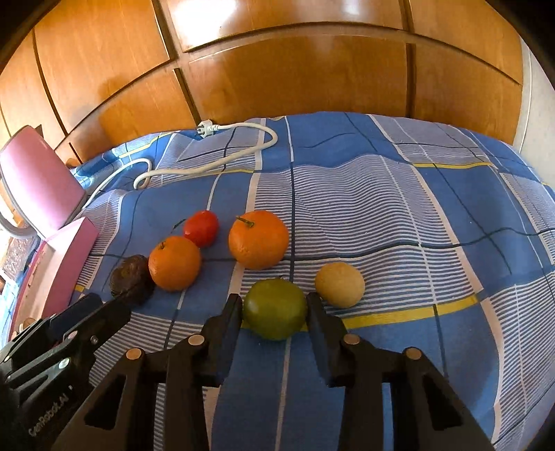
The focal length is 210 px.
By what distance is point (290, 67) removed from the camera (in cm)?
25.1

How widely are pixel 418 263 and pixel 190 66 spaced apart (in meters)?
0.408

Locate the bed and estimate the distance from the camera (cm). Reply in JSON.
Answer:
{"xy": [434, 215], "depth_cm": 13.9}

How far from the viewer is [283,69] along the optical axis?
0.836ft

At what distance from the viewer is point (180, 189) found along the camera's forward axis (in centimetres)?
20.8

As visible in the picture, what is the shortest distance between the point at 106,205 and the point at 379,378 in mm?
335

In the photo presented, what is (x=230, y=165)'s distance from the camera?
22.5 centimetres

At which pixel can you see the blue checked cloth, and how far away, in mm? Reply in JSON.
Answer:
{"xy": [382, 194], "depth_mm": 159}

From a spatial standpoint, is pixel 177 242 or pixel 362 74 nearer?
pixel 177 242

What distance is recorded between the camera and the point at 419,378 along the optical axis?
0.160 ft

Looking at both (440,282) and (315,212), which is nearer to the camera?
(440,282)

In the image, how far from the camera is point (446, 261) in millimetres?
112

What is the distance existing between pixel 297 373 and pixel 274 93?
366 millimetres

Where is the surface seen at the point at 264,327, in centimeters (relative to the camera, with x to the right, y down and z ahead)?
(-0.4, 4.2, 9.9)

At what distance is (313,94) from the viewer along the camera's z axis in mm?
284

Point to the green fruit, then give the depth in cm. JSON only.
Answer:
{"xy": [275, 309], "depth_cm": 9.8}

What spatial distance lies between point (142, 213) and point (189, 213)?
6.2cm

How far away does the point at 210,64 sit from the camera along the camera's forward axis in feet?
0.806

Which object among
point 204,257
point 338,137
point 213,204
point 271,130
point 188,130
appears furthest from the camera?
point 188,130

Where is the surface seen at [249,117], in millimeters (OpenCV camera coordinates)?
(-40, -216, 324)
